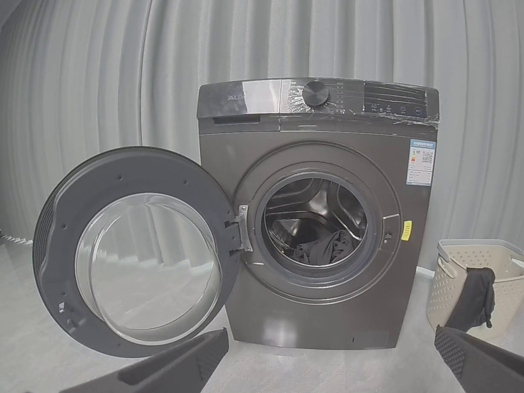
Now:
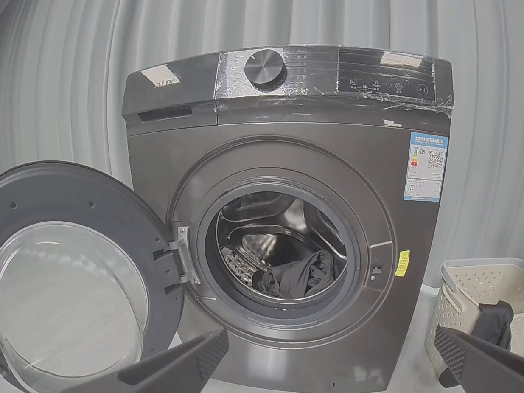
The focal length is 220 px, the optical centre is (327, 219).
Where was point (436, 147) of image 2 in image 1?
[428, 148]
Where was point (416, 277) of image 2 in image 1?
[416, 241]
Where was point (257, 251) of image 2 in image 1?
[284, 233]
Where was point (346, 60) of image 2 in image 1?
[369, 91]
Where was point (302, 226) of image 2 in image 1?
[324, 211]
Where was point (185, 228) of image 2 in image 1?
[245, 206]
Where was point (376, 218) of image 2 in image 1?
[388, 197]
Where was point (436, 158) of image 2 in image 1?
[428, 156]
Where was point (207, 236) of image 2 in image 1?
[263, 212]
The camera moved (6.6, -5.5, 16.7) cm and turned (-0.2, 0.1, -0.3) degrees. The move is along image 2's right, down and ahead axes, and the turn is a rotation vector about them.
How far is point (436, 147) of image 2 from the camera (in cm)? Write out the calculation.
Same point in image 1: (428, 148)
Lens distortion: too large to triangulate
Depth by eye ≈ 32.6 cm
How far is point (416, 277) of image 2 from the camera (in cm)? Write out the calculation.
Same point in image 1: (416, 241)
Lens distortion: too large to triangulate
Depth by eye ≈ 41.1 cm
